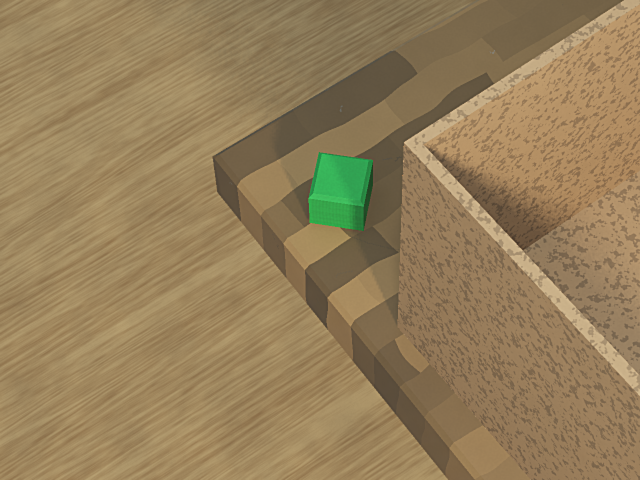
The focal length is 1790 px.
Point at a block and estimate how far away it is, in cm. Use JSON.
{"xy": [341, 191], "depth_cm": 64.9}
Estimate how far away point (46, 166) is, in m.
1.711
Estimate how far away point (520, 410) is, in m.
0.584
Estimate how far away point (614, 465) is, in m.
0.541
